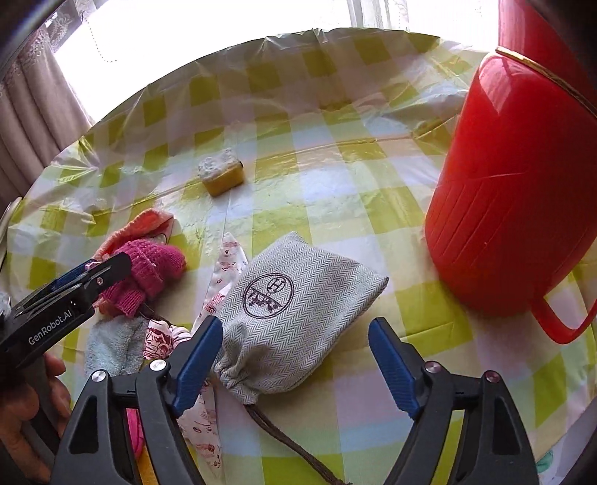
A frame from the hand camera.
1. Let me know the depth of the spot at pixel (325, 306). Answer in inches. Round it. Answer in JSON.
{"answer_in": 5}
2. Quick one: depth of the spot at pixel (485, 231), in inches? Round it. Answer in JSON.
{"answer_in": 4}
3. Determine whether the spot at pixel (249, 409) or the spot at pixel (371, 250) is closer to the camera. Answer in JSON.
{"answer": "spot at pixel (249, 409)"}
